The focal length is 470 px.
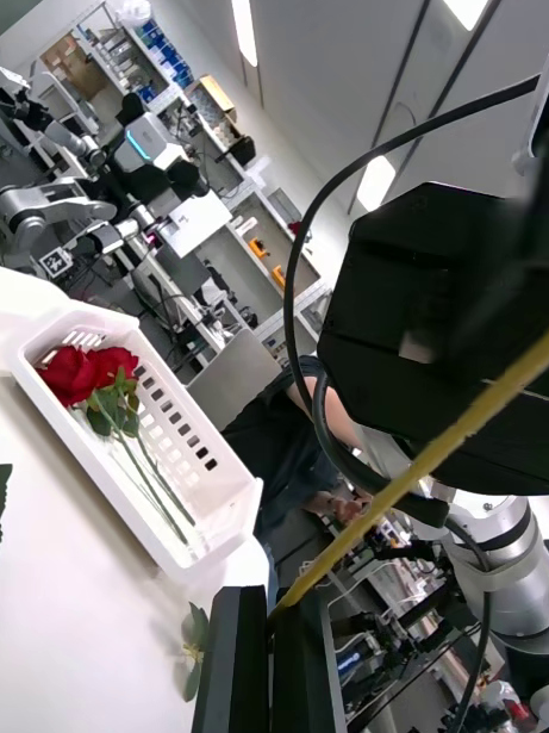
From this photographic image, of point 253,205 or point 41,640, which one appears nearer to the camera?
point 41,640

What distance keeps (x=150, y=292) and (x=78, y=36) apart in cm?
441.3

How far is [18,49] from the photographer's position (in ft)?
19.26

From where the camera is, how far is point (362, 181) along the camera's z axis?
5.01 m

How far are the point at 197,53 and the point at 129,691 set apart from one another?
7.00m

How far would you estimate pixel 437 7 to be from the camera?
255.0 centimetres

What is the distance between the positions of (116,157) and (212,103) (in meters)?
4.59

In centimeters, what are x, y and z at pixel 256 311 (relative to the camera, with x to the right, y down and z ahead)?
(-23.2, -71.3, 609.2)

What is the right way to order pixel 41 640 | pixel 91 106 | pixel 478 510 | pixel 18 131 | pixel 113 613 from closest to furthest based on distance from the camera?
pixel 478 510 → pixel 41 640 → pixel 113 613 → pixel 18 131 → pixel 91 106

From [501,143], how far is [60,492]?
332.5cm

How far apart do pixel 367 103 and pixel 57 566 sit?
4292 mm

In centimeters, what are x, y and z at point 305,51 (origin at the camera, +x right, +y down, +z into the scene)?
(27.5, -279.5, 411.0)

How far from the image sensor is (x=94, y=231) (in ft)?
6.16

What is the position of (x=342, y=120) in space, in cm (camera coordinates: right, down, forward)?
(64.7, -234.3, 443.1)

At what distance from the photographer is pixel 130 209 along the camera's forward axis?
6.691 feet

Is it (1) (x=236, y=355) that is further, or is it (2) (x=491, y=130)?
(2) (x=491, y=130)

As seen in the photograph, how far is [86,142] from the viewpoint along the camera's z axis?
2.05 metres

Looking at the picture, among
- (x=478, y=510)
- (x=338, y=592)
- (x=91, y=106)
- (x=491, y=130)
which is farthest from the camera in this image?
(x=91, y=106)

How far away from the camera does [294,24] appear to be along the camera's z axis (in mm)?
3950

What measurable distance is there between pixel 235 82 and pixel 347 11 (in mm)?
3054

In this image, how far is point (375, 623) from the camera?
3.731 feet

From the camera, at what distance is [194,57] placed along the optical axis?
5882 millimetres
